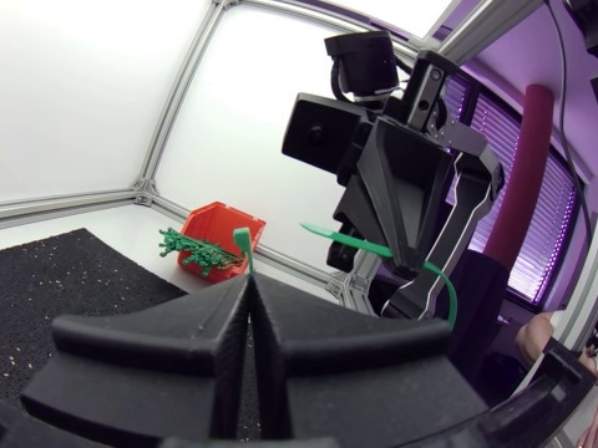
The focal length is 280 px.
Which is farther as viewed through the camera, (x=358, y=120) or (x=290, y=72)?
(x=290, y=72)

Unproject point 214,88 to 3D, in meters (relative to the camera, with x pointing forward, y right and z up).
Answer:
(0.765, -0.247, 0.414)

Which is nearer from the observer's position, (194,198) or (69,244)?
(69,244)

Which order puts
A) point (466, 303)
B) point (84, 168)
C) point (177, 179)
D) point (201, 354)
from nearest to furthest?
point (201, 354)
point (84, 168)
point (177, 179)
point (466, 303)

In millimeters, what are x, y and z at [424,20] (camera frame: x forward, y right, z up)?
(558, 366, 523)

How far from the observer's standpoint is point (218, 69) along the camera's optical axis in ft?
2.470

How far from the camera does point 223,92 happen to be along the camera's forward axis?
767 millimetres

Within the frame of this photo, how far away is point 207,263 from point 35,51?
493 mm

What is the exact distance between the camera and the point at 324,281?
0.832 metres

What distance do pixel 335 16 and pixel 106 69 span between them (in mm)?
666

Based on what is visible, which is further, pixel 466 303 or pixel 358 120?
pixel 466 303

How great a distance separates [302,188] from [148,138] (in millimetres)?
498

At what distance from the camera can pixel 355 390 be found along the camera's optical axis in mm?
36

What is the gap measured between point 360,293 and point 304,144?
0.666 metres

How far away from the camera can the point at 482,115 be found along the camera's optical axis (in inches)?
92.58

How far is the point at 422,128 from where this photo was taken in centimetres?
14.9

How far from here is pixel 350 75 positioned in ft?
0.711

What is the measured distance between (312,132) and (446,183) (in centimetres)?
266.6

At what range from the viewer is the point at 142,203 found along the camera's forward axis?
78.4cm

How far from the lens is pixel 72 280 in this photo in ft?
1.021

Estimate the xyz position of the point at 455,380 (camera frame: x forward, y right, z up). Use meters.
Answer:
(0.035, 0.026, -0.025)

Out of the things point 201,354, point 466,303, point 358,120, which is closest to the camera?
point 201,354

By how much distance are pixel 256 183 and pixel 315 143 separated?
64.7 centimetres
